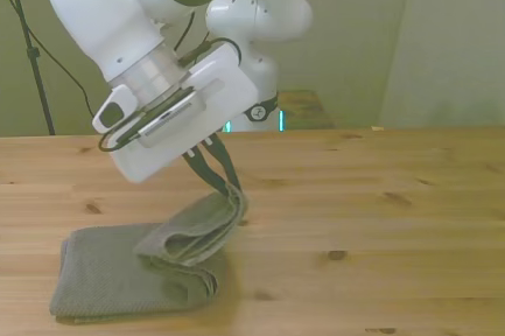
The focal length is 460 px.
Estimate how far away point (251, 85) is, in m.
0.56
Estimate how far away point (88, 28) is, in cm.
50.5
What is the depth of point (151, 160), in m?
0.59
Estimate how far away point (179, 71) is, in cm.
54.2
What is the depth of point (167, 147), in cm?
58.1
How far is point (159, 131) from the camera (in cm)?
57.4
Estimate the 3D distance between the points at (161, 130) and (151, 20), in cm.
13.3
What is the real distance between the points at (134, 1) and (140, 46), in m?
0.05
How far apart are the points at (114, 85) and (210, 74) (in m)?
0.11
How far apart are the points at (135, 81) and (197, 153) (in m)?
0.13
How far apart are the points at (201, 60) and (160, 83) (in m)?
0.07
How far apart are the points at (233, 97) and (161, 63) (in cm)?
9.8
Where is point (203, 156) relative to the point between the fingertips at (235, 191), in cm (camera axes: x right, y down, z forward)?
-4.4, -4.7, -2.8
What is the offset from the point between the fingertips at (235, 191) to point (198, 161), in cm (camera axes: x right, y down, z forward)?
-5.0, -4.1, -2.9
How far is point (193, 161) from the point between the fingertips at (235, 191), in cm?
7.6
